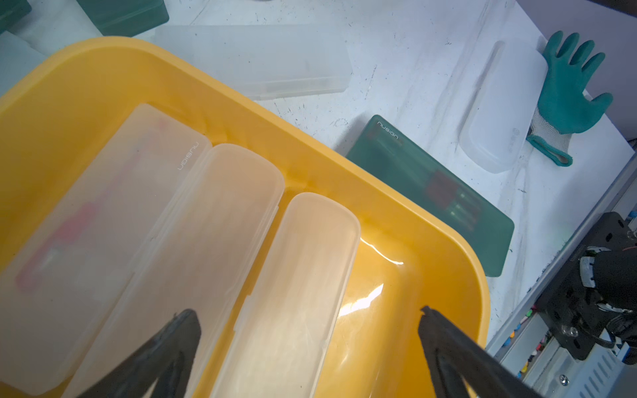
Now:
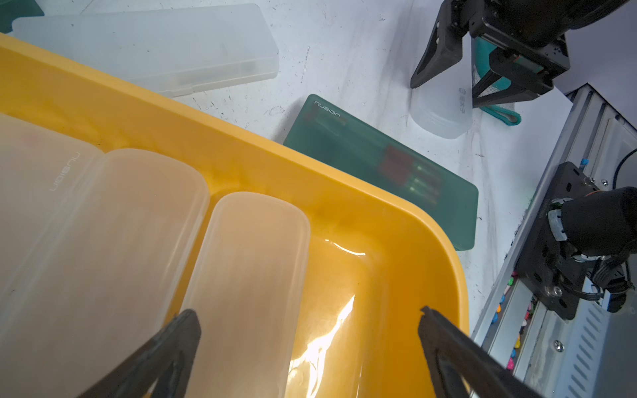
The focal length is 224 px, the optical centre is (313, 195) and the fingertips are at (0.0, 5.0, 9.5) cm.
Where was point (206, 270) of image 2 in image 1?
[277, 251]
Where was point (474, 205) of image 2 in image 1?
[508, 237]
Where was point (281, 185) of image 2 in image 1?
[341, 191]
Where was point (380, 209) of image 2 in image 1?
[421, 226]
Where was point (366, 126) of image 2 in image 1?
[419, 150]
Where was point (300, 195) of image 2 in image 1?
[354, 202]
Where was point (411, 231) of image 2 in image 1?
[446, 250]
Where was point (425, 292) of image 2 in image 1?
[451, 305]
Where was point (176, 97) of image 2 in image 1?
[262, 100]
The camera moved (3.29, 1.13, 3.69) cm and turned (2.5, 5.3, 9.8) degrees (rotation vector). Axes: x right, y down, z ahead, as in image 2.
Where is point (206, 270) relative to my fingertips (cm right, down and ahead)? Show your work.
Match in image 1: (277, 251)
Lens distortion: small
Corrected for the turn = (277, 251) rotated by (-2.5, -5.3, -9.8) degrees = (266, 270)
Disparity in x = 266 − 206 = 60 px
Pixels from centre = 266 − 313 = -47 px
Depth = (focal length × move right − pixels from centre × move ahead) ÷ disparity = (224 × 3.29 − (-47) × 3.69) ÷ 60 = (736.96 − (-173.43)) ÷ 60 = 910.39 ÷ 60 = 15.2 cm
Right of the camera ≈ -7.3 cm
Down from the camera ≈ 4.7 cm
Offset = (right, down, depth) − fingertips = (-7.3, 4.7, 15.2) − (0.0, 5.0, 9.5) = (-7.3, -0.3, 5.7) cm
If I closed now, would that point be between the fingertips? no
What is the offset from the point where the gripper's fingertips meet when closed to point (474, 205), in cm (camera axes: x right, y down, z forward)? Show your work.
Match in image 1: (508, 237)
Lens distortion: small, but non-square pixels can throw off triangulation
Estimated depth ≈ 22.7 cm
Right of the camera = (x − centre x) × depth ÷ focal length = (474 − 313) × 22.7 ÷ 224 = 16.3 cm
Down from the camera = (y − centre y) × depth ÷ focal length = (205 − 195) × 22.7 ÷ 224 = 1.0 cm
Offset = (right, down, depth) − fingertips = (16.3, 1.0, 22.7) − (0.0, 5.0, 9.5) = (16.3, -4.0, 13.2) cm
If I closed now, would that point be between the fingertips? no
